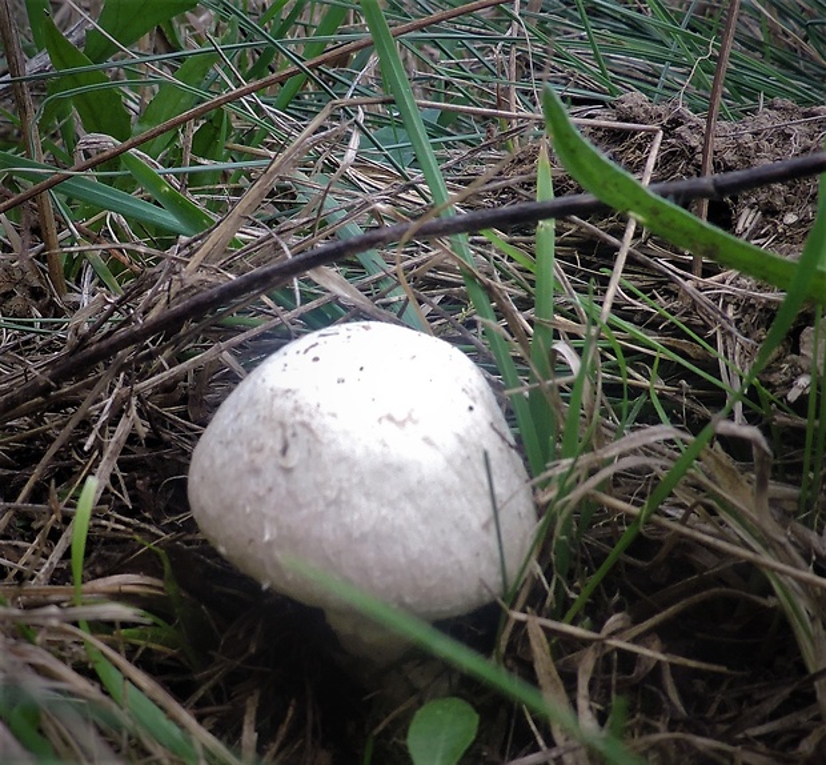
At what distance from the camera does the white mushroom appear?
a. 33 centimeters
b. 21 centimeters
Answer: b. 21 centimeters
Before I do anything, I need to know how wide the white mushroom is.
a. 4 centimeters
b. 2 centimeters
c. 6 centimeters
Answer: c. 6 centimeters
